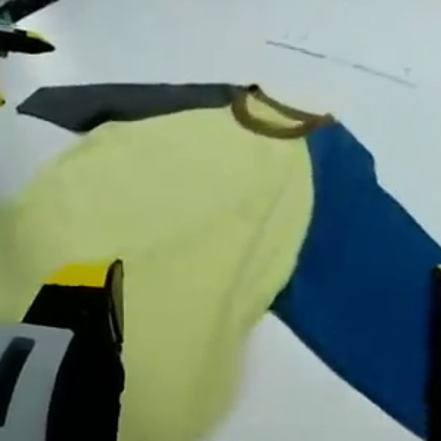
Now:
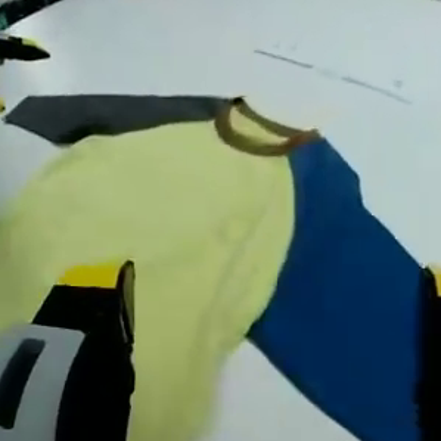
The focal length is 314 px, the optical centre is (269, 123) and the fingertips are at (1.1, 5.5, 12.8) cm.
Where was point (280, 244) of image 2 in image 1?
[300, 222]
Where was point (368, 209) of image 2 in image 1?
[384, 187]
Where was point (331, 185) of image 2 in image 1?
[346, 166]
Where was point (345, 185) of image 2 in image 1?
[361, 166]
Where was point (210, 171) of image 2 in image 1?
[226, 155]
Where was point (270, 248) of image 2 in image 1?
[289, 227]
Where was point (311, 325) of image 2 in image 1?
[333, 298]
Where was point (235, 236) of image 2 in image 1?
[258, 213]
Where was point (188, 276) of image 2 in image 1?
[208, 255]
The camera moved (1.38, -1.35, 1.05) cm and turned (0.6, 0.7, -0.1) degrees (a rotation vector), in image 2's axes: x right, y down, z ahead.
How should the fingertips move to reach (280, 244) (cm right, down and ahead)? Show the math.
Same point in image 1: (300, 222)
Lens distortion: too large to triangulate
Estimated depth: about 24.3 cm
Right of the camera: about 0.9 cm
Down from the camera: about 9.8 cm
Offset = (right, down, depth) - fingertips = (0.9, 9.8, 24.3) - (1.1, 5.5, 12.8) = (-0.2, 4.3, 11.5) cm
Between the fingers? no
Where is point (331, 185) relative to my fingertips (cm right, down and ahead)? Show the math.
Same point in image 1: (346, 166)
Lens distortion: small
Without the rotation = (346, 166) rotated by (-0.6, -0.7, 0.1) degrees = (342, 169)
Shift in y = 169 - 185 = -16 px
Pixels from centre = 169 - 123 = 46 px
Depth = (focal length * move down - pixels from centre * move ahead) / shift = (314 * (-1.35) - 46 * 1.05) / (-16) = (-423.9 - 48.3) / (-16) = -472.2 / (-16) = 29.5 cm
Right of the camera = (x - centre x) * depth / focal length = (331 - 269) * 29.5 / 314 = 5.8 cm
Down from the camera = (y - centre y) * depth / focal length = (185 - 123) * 29.5 / 314 = 5.8 cm
Offset = (right, down, depth) - fingertips = (5.8, 5.8, 29.5) - (1.1, 5.5, 12.8) = (4.7, 0.3, 16.7) cm
Between the fingers? no
